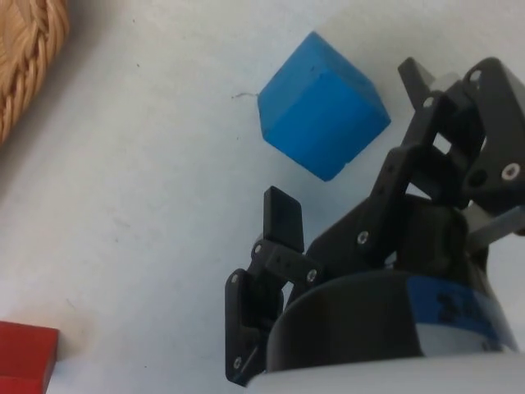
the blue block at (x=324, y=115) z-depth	0.253 m
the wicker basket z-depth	0.217 m
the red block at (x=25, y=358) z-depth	0.394 m
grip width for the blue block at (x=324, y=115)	0.067 m
